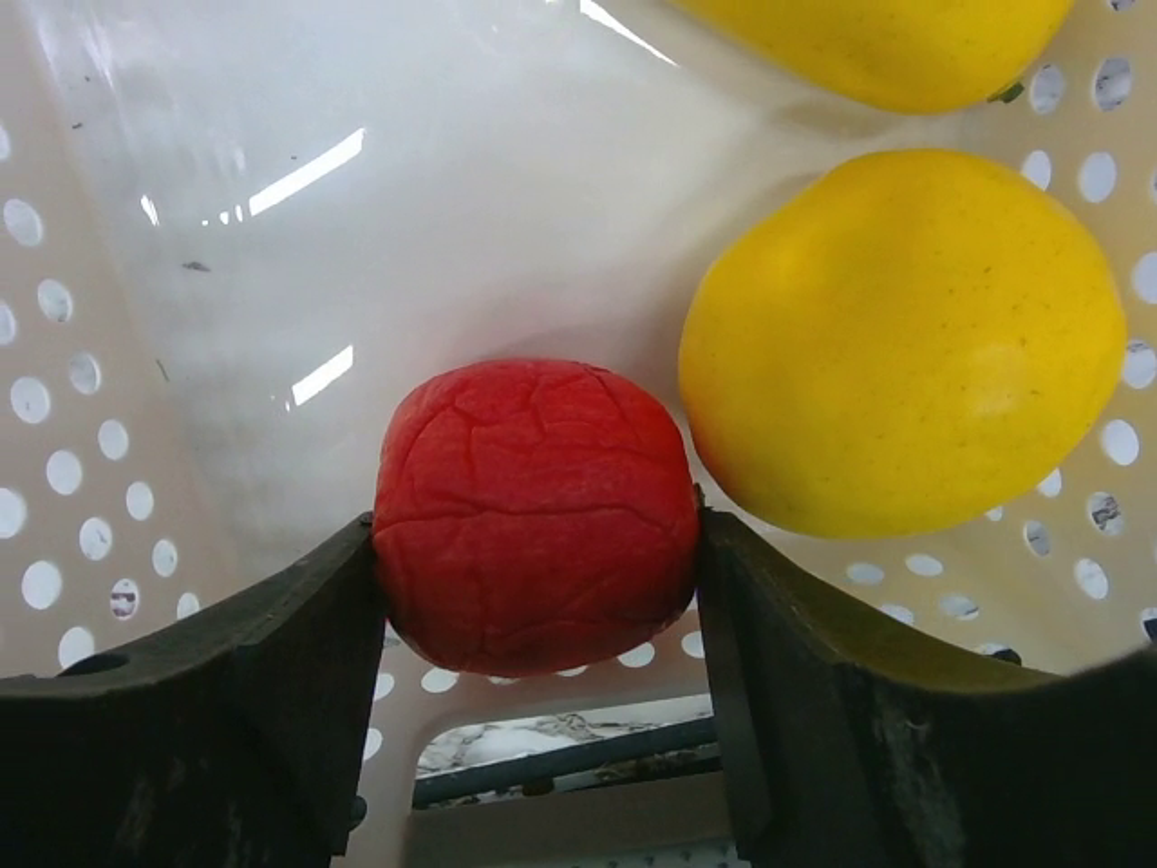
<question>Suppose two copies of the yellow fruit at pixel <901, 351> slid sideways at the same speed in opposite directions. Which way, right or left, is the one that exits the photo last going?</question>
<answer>left</answer>
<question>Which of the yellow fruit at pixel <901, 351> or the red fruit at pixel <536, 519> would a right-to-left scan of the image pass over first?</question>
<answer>the yellow fruit</answer>
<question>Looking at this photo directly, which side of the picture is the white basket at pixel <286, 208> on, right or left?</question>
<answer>left</answer>
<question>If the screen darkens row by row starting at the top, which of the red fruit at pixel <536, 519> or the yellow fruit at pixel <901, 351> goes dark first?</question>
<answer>the yellow fruit</answer>
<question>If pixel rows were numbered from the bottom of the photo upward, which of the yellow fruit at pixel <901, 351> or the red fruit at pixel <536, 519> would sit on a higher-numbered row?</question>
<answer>the yellow fruit</answer>
